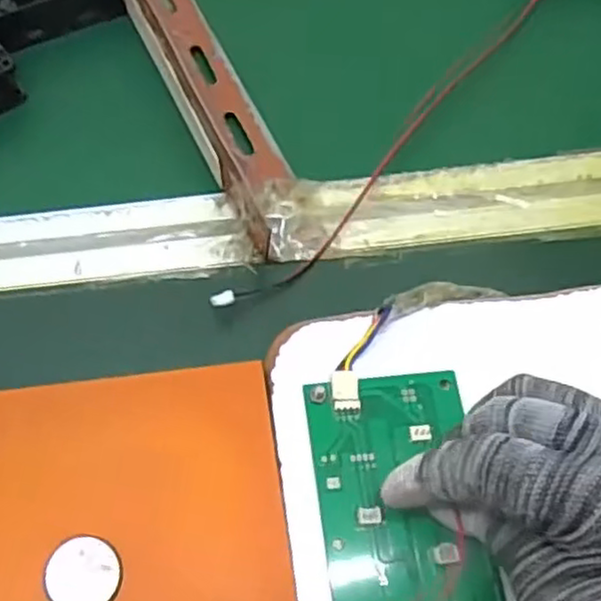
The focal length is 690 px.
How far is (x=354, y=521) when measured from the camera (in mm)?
273

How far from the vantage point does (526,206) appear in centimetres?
37.0

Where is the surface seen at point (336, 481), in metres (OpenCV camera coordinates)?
(0.014, 0.074, 0.279)

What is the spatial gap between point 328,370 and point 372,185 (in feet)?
0.360

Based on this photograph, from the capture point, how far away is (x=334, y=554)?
0.874 feet

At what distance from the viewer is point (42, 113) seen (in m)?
0.397

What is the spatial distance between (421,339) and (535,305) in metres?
0.055

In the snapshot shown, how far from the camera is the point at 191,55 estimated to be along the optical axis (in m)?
0.390

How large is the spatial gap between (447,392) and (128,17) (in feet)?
0.932

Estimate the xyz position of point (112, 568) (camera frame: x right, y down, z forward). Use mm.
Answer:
(-72, 103, 251)

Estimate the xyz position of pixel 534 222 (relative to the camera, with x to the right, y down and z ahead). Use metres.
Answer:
(0.116, -0.037, 0.368)

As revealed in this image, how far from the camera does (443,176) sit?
0.374m

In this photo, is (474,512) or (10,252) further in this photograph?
(10,252)

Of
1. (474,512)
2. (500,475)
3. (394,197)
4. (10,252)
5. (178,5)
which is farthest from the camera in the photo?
(178,5)

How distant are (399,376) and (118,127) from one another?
0.811ft

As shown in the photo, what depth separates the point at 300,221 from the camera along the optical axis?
13.71 inches

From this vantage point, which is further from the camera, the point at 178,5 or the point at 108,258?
the point at 178,5

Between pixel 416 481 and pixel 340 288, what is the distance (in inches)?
4.92

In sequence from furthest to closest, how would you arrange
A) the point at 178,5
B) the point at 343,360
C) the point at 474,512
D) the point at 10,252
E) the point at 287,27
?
the point at 287,27 → the point at 178,5 → the point at 10,252 → the point at 343,360 → the point at 474,512

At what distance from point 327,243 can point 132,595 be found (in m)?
0.187

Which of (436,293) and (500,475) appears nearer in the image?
(500,475)

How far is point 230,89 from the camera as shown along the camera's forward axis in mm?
389

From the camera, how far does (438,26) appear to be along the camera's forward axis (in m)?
0.577
